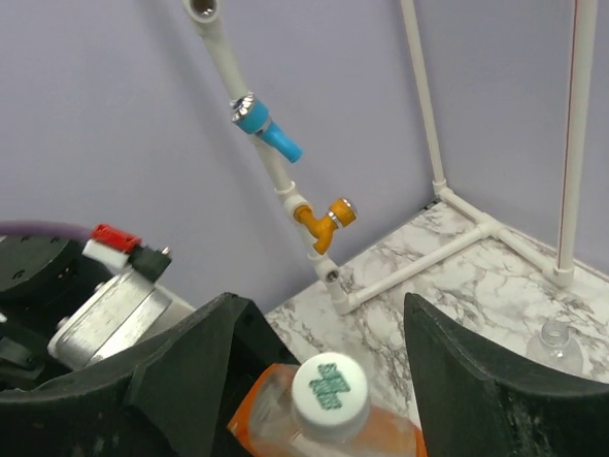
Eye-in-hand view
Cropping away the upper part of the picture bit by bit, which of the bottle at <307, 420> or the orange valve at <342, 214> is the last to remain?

The bottle.

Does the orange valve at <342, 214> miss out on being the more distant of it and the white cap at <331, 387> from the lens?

No.

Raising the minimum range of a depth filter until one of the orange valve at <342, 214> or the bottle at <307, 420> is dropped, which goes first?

The bottle.

